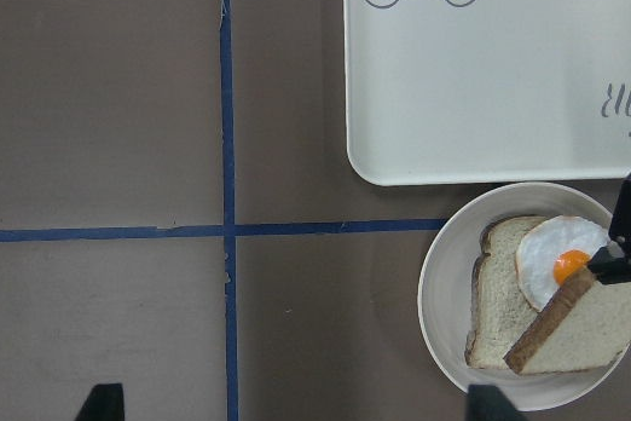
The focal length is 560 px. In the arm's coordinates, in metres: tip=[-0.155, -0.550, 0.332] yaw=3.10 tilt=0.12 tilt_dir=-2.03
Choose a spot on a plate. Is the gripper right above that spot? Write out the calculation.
Plate: at (455, 249)
Going straight down, the gripper lands at: (246, 259)
Error right in the image: about 0.185 m
Error up in the image: about 0.006 m
Image right, in the arm's axes = (cos(yaw), sin(yaw)) = (cos(3.10), sin(3.10)) = (-0.999, 0.042)
Image up, in the arm's axes = (-sin(yaw), cos(yaw)) = (-0.042, -0.999)
Move = error right * image right + error up * image up = 0.185 * (-0.999, 0.042) + 0.006 * (-0.042, -0.999) = (-0.185, 0.002) m
Target = tip + move = (-0.155, -0.550) + (-0.185, 0.002) = (-0.340, -0.548) m
Distance to move = sqrt((-0.185)^2 + 0.002^2) = 0.185 m
Lined up (within 0.02 m)? 0.185 >= 0.02, so no
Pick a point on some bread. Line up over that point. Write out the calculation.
Bread: at (503, 312)
Going straight down, the gripper lands at: (246, 259)
Error right in the image: about 0.221 m
Error up in the image: about -0.049 m
Image right, in the arm's axes = (cos(yaw), sin(yaw)) = (cos(3.10), sin(3.10)) = (-0.999, 0.042)
Image up, in the arm's axes = (-sin(yaw), cos(yaw)) = (-0.042, -0.999)
Move = error right * image right + error up * image up = 0.221 * (-0.999, 0.042) + (-0.049) * (-0.042, -0.999) = (-0.219, 0.058) m
Target = tip + move = (-0.155, -0.550) + (-0.219, 0.058) = (-0.374, -0.492) m
Distance to move = sqrt((-0.219)^2 + 0.058^2) = 0.227 m
Lined up to begin with (within 0.02 m)? 0.227 >= 0.02, so no
